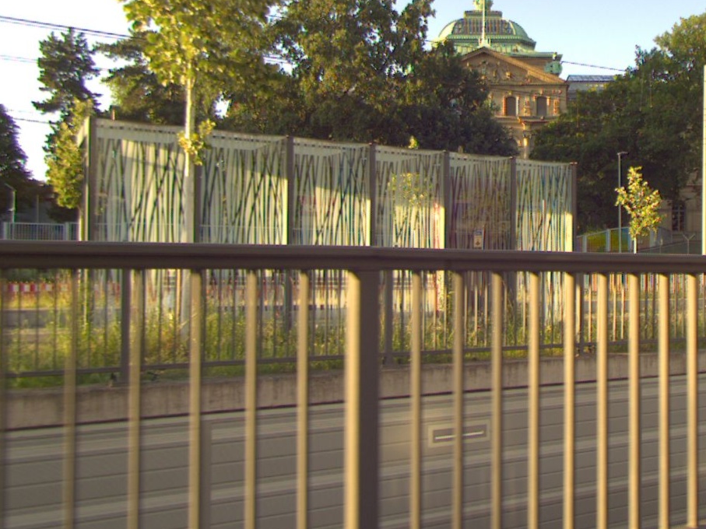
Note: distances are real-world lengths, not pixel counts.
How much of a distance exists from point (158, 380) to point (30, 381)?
970 millimetres

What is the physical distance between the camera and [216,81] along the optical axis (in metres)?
8.93

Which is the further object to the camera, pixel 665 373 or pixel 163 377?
pixel 665 373

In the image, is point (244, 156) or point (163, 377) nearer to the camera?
point (163, 377)

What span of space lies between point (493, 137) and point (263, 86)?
43934mm

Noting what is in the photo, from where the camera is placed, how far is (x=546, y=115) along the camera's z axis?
75.7 m

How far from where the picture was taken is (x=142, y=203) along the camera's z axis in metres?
9.81

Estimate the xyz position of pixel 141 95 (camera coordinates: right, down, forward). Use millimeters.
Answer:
(-18385, -14491, 71304)

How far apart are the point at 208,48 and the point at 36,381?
3597 millimetres

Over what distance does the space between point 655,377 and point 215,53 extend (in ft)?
20.4

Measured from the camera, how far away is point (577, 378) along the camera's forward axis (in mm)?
8492

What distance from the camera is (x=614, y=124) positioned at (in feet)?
186

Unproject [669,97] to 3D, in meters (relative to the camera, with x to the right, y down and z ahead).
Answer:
(22.65, -11.52, 52.06)

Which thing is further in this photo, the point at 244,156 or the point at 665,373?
the point at 244,156

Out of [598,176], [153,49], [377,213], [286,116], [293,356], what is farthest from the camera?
[598,176]

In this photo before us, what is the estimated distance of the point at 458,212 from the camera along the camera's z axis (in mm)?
11647

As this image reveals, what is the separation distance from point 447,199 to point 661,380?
4.21m

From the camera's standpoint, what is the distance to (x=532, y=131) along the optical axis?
211 ft

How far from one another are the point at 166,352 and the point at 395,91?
4539cm

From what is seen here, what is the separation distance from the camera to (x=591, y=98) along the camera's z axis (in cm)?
6001

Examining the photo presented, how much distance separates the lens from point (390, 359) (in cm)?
772

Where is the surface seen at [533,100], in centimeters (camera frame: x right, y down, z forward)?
(1861, -1620, 7678)

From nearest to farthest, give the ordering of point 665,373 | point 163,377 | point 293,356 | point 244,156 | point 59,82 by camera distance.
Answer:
point 163,377 < point 293,356 < point 665,373 < point 244,156 < point 59,82
